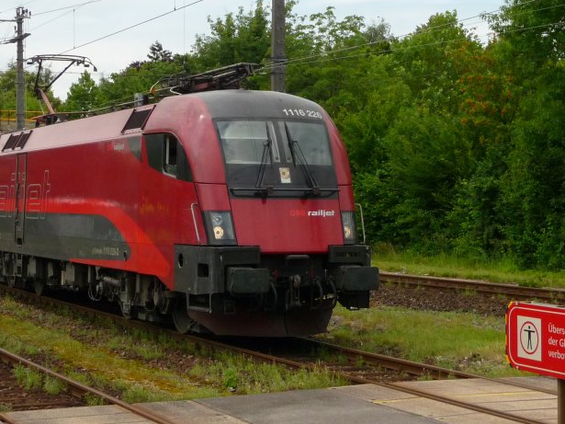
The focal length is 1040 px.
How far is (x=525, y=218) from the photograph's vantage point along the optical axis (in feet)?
91.6

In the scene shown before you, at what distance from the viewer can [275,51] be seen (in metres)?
21.0

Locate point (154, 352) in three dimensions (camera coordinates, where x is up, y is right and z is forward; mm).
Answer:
(-1898, -1727, 14150)

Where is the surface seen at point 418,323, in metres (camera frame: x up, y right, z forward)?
(-1.74, 2.13, 16.43)

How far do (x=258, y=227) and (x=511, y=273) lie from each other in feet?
46.3

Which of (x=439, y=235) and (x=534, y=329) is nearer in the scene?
(x=534, y=329)

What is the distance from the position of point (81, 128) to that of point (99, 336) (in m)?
3.80

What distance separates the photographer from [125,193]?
1520 centimetres

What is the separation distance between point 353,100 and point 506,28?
12445mm

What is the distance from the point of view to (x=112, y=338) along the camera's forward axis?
15644 mm

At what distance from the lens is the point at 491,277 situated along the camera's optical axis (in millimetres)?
24798

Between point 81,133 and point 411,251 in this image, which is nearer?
point 81,133

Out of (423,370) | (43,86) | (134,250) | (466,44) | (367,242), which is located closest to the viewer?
(423,370)

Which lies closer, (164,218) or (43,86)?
(164,218)

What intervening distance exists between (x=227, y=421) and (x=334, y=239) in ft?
15.6

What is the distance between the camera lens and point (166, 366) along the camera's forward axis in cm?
1341

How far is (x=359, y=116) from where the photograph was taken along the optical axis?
33757 mm

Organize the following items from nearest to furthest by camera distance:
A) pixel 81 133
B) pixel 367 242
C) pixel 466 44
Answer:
pixel 81 133 → pixel 367 242 → pixel 466 44

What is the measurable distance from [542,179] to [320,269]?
1515 centimetres

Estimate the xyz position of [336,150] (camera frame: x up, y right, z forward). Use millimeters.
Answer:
(852, 749, 14398)

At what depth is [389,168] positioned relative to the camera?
32819 millimetres

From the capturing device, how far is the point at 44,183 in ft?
62.2

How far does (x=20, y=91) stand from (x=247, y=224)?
2508cm
